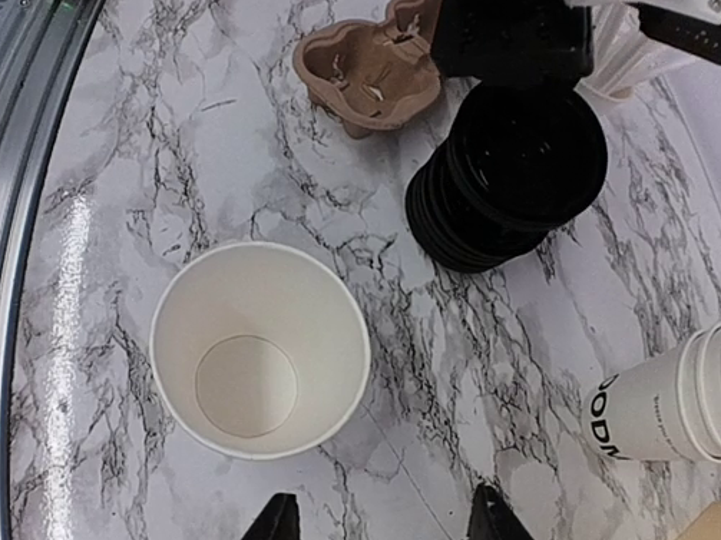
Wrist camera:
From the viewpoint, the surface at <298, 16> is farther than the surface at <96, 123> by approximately 95 mm.
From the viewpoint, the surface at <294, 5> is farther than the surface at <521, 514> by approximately 121 mm.
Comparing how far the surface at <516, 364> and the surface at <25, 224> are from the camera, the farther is the surface at <516, 364>.
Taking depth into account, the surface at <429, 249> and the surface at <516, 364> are 105 mm apart.
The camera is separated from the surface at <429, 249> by 338 mm.
